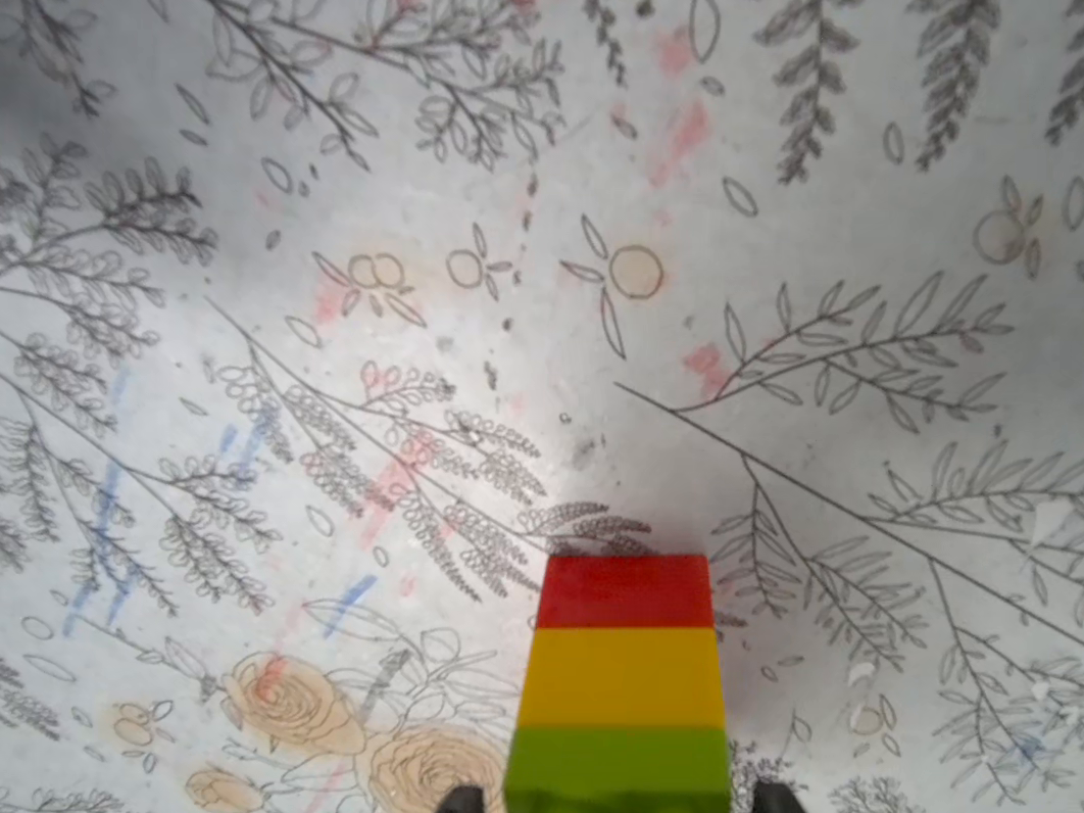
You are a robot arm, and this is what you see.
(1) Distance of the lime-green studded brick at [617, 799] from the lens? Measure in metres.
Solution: 0.093 m
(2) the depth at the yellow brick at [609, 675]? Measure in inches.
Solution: 4.3 in
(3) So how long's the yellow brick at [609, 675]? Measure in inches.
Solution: 1.2 in
